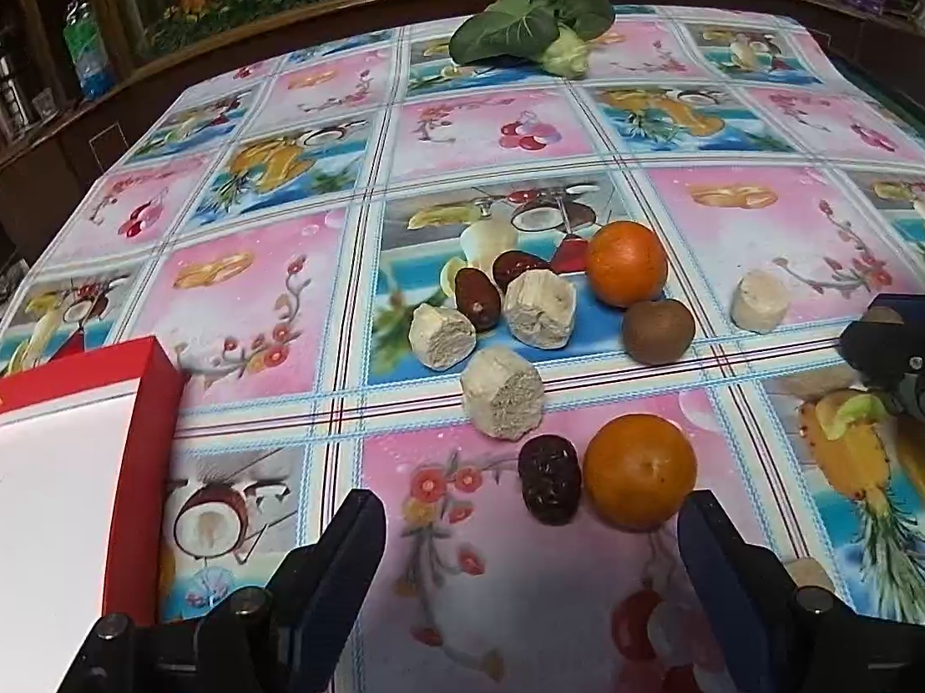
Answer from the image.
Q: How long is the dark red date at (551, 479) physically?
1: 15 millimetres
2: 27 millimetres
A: 2
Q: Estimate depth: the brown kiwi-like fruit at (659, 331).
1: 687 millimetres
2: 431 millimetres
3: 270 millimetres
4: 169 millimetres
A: 4
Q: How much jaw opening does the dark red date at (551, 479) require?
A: 17 millimetres.
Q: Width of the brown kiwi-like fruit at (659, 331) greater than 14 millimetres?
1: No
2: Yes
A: 2
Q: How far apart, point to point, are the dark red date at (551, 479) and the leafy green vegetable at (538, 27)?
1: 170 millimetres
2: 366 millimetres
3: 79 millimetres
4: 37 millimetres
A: 2
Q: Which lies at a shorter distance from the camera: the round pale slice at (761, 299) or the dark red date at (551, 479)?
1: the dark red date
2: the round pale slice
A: 1
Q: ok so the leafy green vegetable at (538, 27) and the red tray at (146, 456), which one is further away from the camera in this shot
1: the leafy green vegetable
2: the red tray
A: 1
